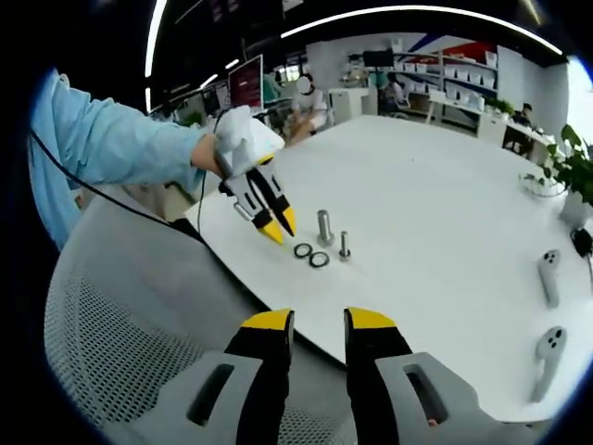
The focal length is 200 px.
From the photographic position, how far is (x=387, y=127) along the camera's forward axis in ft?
2.835

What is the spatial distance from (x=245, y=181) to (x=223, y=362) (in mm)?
239

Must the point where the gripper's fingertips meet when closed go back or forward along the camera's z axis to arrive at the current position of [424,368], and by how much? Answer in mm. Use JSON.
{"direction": "back", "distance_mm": 84}

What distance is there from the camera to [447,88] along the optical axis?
9.796 ft

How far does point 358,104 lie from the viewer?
3.140 meters

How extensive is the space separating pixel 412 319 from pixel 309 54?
5.525 metres

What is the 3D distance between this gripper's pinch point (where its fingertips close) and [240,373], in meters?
0.085

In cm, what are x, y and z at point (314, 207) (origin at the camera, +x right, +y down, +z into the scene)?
(1.0, -3.3, 44.1)

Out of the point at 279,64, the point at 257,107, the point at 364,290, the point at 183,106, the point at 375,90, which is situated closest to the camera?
the point at 364,290

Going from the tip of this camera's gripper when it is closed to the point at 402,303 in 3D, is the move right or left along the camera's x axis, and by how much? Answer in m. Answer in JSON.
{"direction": "right", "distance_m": 0.121}

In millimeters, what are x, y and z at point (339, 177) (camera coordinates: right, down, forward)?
(81, -122, 525)

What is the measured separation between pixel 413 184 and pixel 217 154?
1.470 ft

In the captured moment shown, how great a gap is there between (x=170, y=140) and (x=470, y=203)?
62.8cm

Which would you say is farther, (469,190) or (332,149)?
(332,149)

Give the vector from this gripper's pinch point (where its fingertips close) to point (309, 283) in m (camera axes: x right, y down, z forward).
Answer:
(-0.013, 0.041, 0.170)

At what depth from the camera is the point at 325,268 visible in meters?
0.313

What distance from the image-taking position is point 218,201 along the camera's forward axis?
54.5 centimetres

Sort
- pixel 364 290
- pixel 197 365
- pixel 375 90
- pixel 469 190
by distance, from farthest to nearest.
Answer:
pixel 375 90 > pixel 469 190 > pixel 364 290 > pixel 197 365

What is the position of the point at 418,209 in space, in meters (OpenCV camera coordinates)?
(0.236, -0.028, 0.381)

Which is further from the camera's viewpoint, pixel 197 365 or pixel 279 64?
pixel 279 64

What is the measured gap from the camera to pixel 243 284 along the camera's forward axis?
0.319 m

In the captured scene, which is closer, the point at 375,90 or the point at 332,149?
the point at 332,149

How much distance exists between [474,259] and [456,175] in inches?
12.69

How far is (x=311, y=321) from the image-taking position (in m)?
0.248

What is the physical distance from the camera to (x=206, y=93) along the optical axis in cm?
368.6

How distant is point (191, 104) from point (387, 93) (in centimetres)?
464.5

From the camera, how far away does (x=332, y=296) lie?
0.894 feet
